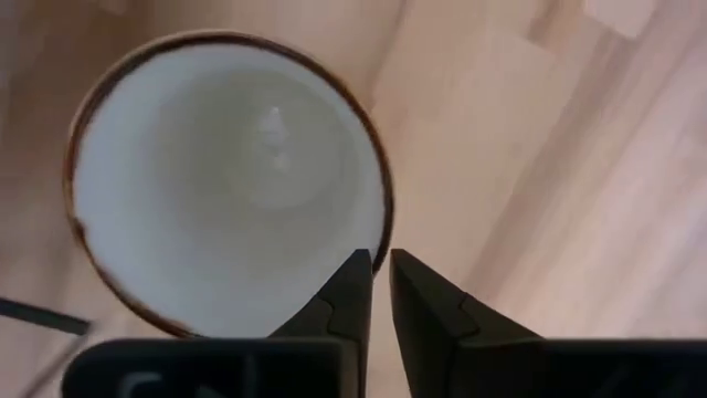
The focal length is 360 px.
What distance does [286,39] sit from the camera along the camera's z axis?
19.8cm

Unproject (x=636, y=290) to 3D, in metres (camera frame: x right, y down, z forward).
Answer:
(0.216, 0.067, 0.266)

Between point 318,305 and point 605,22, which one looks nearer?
point 318,305

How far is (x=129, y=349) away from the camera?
0.03 meters

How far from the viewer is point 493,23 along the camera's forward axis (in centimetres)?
20.3

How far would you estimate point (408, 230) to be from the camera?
237 mm

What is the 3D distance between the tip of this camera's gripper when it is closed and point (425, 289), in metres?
0.03

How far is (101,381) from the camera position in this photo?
0.04m

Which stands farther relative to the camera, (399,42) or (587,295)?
(587,295)

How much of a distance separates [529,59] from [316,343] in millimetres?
229

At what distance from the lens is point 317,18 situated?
0.20 m

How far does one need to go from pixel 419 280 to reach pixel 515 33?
0.19m

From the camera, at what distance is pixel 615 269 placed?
259 millimetres

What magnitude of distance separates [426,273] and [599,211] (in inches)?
8.65

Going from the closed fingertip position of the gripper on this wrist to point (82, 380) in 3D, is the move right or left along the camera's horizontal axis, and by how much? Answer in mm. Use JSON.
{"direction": "left", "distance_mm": 37}

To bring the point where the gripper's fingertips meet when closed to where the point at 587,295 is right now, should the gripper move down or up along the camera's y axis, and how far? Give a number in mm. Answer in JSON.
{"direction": "down", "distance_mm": 52}

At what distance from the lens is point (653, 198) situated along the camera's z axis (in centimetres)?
24.3

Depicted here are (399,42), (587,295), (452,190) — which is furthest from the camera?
(587,295)

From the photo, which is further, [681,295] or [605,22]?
[681,295]

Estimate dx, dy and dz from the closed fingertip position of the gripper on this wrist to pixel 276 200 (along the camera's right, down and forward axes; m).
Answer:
(-0.054, -0.019, 0.103)

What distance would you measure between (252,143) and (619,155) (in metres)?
0.23

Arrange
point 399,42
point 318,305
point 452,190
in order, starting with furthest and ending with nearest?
point 452,190, point 399,42, point 318,305

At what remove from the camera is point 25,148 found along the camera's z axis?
204 millimetres

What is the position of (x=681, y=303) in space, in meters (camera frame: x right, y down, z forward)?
(0.255, 0.079, 0.272)

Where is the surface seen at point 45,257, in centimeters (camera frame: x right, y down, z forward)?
(-19.3, 3.6, 22.4)

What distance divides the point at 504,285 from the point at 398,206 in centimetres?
10.2

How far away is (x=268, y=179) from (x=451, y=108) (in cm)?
11.7
